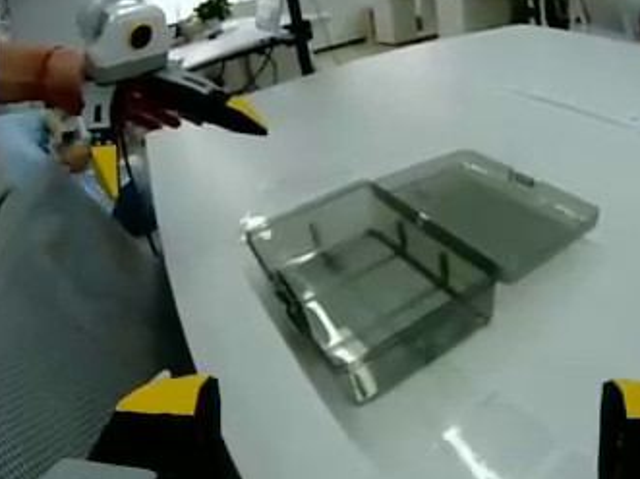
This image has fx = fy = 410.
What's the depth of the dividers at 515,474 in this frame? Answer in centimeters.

Estimated at 16.8 cm.

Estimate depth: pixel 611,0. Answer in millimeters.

About 1432 mm from the camera.

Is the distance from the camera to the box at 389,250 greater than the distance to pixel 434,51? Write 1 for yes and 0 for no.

0

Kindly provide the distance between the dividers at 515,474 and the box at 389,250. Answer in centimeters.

Estimated: 21.0 cm.

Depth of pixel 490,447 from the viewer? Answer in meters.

The depth is 0.186 m.

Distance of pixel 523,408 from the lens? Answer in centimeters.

19.7 cm, roughly.

